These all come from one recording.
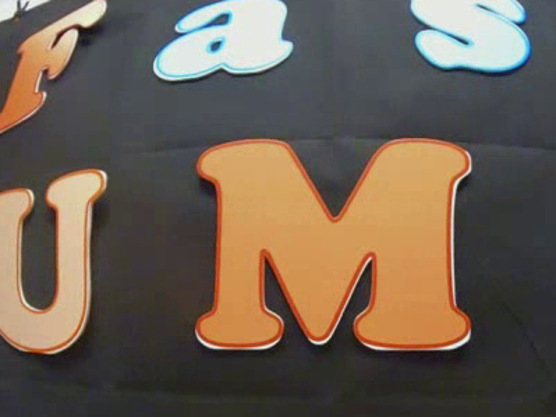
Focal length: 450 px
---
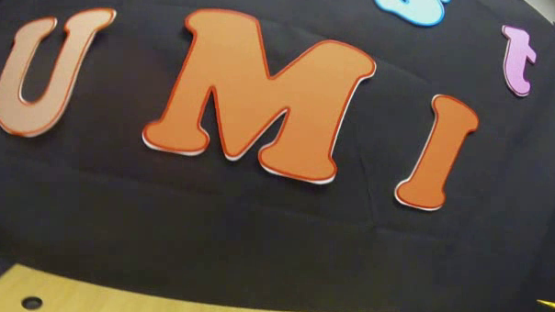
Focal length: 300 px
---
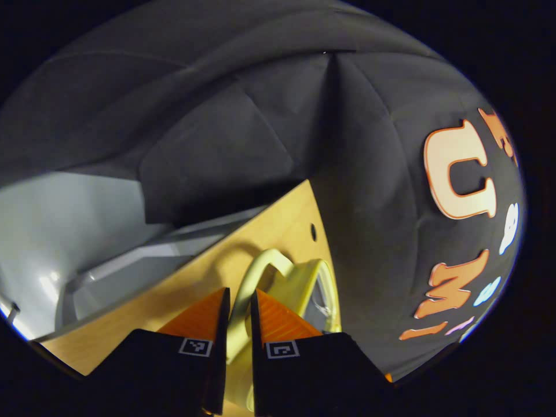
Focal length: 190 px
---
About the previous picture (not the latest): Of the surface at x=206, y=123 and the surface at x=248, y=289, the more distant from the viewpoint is the surface at x=248, y=289.
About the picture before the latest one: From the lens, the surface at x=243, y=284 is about 61.9 cm away.
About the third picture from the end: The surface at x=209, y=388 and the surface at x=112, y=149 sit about 47.2 cm from each other.
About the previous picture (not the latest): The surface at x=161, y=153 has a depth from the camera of 54.0 cm.
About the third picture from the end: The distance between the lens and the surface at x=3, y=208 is 75.3 cm.
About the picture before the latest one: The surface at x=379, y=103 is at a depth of 59.5 cm.
